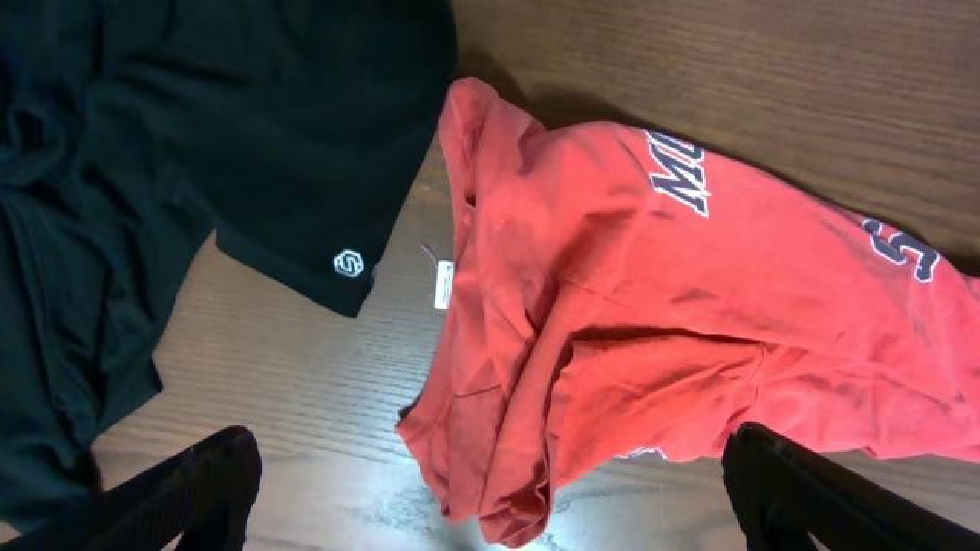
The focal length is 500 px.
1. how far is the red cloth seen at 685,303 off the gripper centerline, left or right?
From here, 120 millimetres to the right.
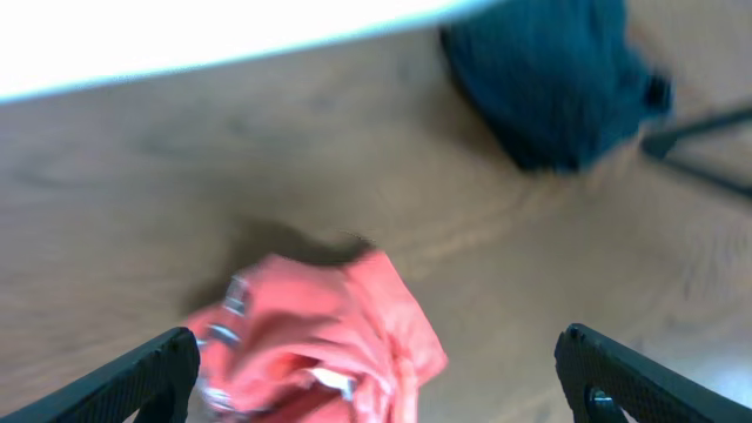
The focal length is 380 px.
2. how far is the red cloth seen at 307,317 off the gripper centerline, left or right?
From here, 51 millimetres to the left.
